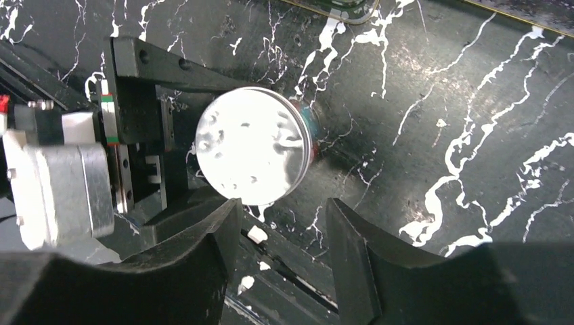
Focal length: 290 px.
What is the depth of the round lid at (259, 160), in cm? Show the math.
Actual size ≈ 8.1 cm
Edges: (225, 93), (278, 198)
Size in the image = sqrt((278 - 225)^2 + (198 - 93)^2) = 118 px
Distance from the camera = focal length * actual size / size in the image = 290 * 8.1 / 118 = 19.9 cm
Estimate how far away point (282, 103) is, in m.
0.19
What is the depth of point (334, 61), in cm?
23.9
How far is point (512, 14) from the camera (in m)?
0.20
